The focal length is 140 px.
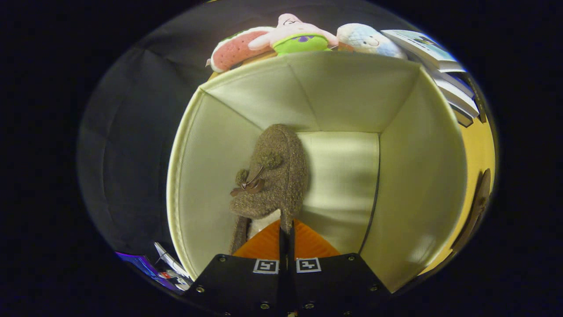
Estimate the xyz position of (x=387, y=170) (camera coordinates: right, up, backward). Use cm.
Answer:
(12.7, -0.9, -14.9)

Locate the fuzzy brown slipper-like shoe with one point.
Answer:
(273, 176)

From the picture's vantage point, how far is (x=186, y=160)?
4.18 inches

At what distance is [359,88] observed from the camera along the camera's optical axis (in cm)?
9.5

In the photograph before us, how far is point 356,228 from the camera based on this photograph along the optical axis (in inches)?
7.04

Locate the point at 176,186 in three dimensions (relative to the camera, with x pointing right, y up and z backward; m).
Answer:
(-0.096, -0.022, -0.097)

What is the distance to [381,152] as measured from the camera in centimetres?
17.7

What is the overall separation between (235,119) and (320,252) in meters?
0.176

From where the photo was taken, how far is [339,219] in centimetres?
19.2

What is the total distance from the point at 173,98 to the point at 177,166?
0.856 metres

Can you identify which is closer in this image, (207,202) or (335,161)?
(207,202)

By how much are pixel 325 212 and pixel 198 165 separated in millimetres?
185

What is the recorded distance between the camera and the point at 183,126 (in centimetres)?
10.4

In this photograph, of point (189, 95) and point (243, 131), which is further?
point (189, 95)

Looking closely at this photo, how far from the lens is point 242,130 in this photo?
0.569 feet

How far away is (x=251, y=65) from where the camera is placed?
0.085 m

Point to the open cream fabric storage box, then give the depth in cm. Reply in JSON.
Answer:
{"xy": [409, 185], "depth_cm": 9.0}

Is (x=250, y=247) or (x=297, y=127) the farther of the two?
(x=297, y=127)

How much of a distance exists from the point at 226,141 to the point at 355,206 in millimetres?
200
